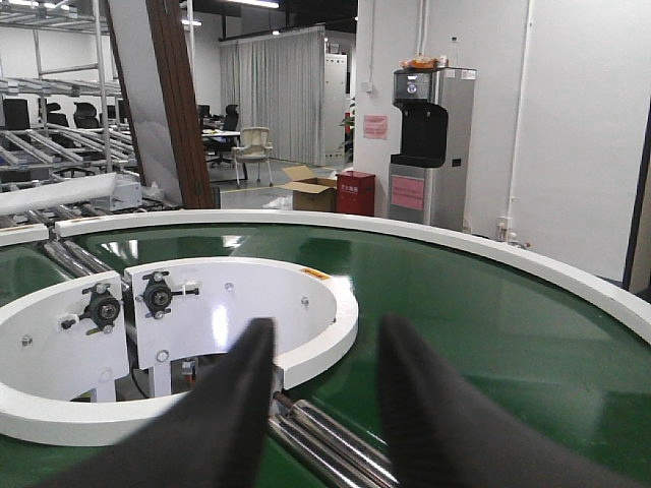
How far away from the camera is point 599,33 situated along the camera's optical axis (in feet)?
10.267

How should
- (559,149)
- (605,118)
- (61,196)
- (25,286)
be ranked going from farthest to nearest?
(559,149), (605,118), (61,196), (25,286)

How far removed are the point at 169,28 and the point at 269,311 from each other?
4.362 feet

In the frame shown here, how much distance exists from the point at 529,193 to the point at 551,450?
12.493 ft

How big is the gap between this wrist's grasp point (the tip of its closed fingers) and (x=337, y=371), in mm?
679

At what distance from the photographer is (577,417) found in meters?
0.668

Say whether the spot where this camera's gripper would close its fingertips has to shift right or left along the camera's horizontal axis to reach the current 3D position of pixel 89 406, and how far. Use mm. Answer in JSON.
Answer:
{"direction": "left", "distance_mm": 284}

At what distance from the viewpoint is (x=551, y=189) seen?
137.44 inches

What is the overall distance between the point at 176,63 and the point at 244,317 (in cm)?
124.6

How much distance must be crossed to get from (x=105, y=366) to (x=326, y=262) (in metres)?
0.557

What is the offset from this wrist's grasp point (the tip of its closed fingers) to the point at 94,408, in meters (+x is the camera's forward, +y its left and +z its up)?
(0.485, 0.276, -0.187)

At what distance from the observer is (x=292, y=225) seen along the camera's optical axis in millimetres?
1678

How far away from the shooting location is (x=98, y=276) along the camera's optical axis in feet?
3.430

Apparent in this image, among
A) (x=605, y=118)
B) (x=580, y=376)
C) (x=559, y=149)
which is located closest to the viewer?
(x=580, y=376)

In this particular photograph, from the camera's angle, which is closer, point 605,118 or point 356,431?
point 356,431

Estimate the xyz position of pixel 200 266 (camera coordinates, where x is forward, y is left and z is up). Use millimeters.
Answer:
(1153, 286, -92)

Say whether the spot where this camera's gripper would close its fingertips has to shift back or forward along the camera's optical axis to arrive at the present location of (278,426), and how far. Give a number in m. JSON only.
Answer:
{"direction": "forward", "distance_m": 0.506}

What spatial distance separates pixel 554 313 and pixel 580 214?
271.5 centimetres

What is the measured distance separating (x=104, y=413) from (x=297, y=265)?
1.908 ft

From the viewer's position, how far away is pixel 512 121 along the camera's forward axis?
3594 mm

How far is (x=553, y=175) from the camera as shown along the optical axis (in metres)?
3.462

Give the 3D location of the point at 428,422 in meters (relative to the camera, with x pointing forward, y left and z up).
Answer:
(0.076, -0.015, -0.029)

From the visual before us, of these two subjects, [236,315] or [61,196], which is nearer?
[236,315]

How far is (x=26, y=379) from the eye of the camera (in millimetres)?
851

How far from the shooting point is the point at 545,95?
3406 millimetres

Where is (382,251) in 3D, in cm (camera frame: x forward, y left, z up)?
(139.7, -15.9, -6.9)

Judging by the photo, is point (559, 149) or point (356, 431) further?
point (559, 149)
